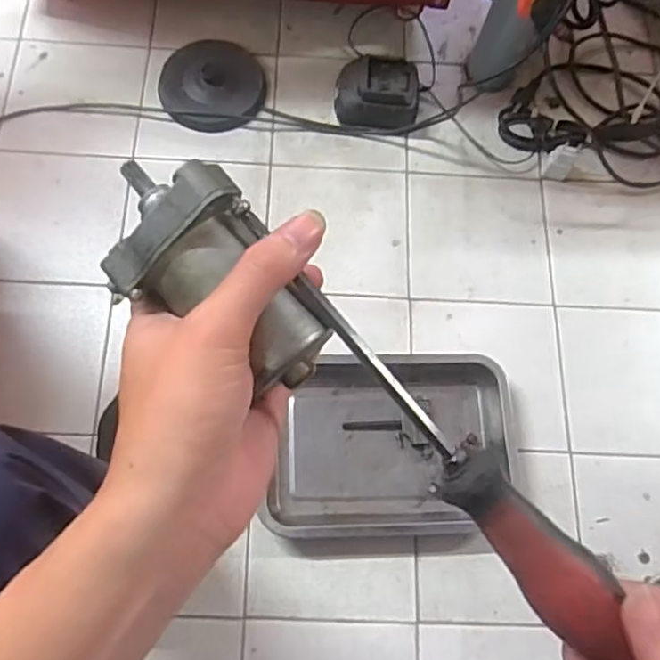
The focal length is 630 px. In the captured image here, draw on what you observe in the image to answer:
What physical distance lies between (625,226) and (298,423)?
1.792 ft

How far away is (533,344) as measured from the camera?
33.02 inches

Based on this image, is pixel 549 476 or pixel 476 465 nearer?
pixel 476 465

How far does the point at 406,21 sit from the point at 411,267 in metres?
0.397

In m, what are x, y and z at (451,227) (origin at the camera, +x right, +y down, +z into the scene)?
(0.170, -0.145, 0.885)

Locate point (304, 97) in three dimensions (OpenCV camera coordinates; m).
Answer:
(-0.039, -0.346, 0.923)

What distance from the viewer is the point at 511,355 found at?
2.722 feet

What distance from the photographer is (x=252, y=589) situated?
0.724 metres

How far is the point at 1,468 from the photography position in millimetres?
298

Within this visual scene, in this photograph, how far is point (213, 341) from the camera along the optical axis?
22.7 cm

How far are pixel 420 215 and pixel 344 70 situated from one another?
0.241 m

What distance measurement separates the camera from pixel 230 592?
28.27 inches

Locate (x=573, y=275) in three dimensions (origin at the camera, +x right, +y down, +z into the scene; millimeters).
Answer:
(335, -76, 878)

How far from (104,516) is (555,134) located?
87.7cm

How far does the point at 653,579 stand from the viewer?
0.746 meters

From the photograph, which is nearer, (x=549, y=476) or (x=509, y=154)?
(x=549, y=476)

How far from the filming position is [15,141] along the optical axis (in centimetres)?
87.1

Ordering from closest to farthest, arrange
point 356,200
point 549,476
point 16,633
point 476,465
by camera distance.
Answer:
point 16,633 → point 476,465 → point 549,476 → point 356,200

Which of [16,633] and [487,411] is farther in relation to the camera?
[487,411]

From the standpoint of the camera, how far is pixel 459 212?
2.930 feet

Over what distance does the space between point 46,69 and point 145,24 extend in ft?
0.536

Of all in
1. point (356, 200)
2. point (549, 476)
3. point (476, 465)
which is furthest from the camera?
point (356, 200)

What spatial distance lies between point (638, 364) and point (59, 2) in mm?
994
